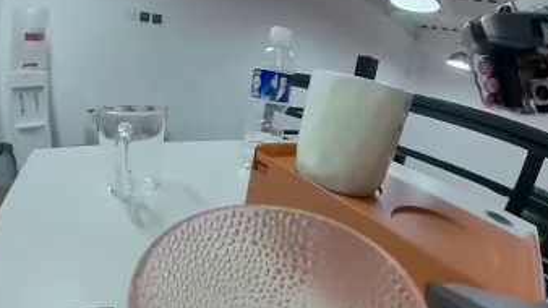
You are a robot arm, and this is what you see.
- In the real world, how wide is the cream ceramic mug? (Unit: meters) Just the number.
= 0.073
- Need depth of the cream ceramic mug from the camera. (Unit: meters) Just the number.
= 0.164
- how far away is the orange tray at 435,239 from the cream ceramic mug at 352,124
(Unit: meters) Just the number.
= 0.096
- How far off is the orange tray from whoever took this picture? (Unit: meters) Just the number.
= 0.141
